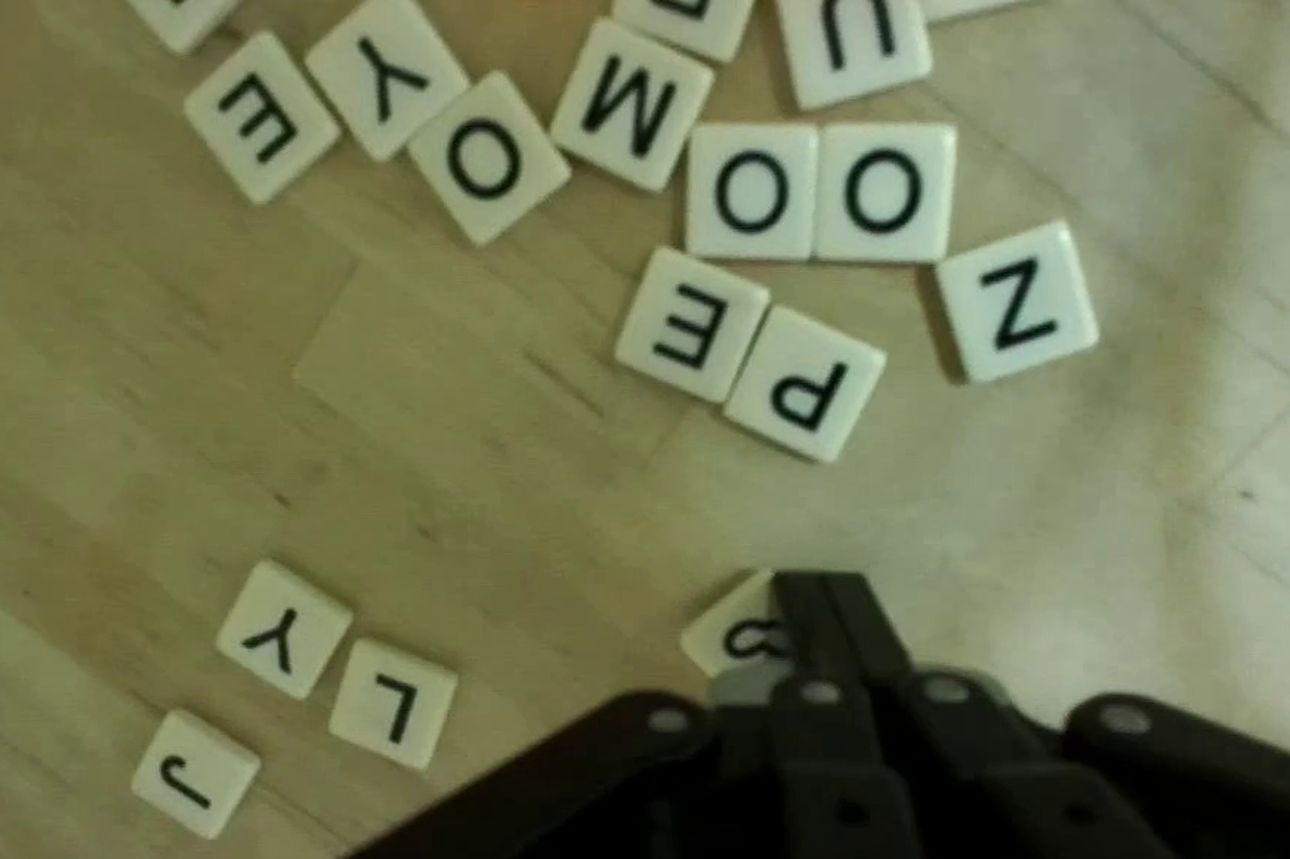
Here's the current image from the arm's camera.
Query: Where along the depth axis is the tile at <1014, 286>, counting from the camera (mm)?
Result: 156
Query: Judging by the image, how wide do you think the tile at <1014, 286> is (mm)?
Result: 19
